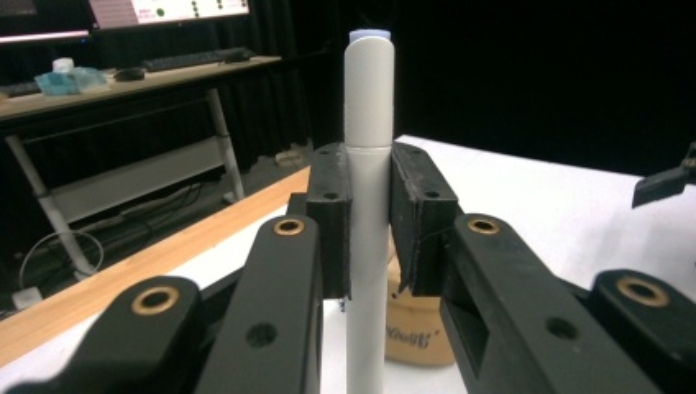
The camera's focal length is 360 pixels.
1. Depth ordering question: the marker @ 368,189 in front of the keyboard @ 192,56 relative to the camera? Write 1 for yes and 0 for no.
1
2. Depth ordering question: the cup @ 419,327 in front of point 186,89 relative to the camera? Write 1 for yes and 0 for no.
1
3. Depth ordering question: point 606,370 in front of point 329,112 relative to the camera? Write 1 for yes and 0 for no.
1
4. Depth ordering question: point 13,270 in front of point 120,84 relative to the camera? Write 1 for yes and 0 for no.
0
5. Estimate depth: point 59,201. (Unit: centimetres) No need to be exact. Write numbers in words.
One hundred thirty-two centimetres.
